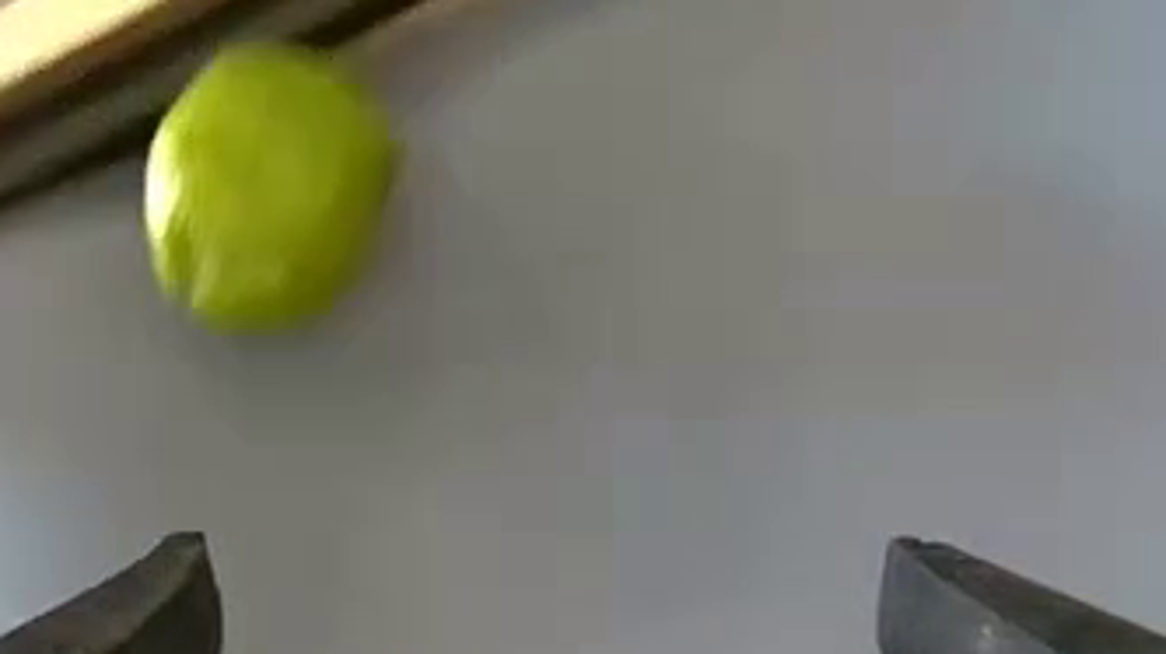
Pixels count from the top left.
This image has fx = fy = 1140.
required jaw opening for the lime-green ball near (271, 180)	4 cm.
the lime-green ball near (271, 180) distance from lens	20 cm.
